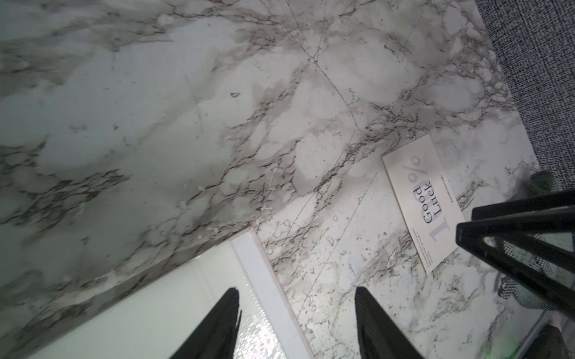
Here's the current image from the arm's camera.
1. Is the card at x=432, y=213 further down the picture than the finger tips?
no
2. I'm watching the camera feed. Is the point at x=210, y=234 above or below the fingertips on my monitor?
above
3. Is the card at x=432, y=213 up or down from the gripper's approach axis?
down
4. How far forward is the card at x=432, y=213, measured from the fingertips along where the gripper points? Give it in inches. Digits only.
5.6
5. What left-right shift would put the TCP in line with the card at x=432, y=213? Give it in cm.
17.0 to the right
